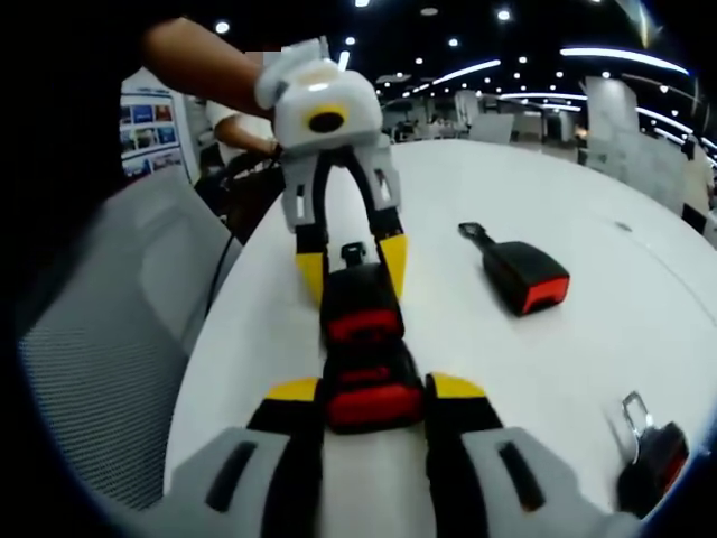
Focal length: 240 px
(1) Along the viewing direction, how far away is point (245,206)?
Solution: 108.7 centimeters
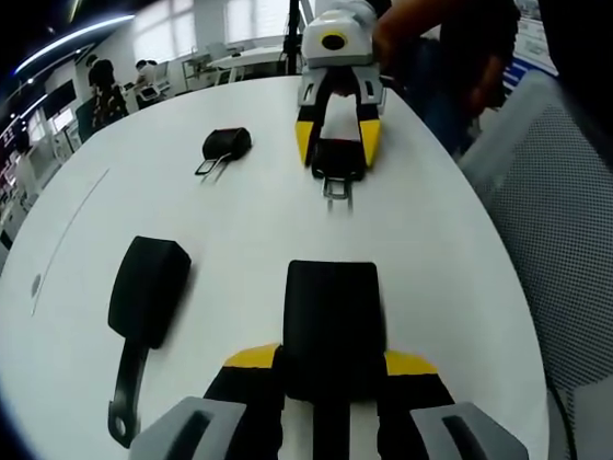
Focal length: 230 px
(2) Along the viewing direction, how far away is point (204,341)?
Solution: 12.5 centimeters
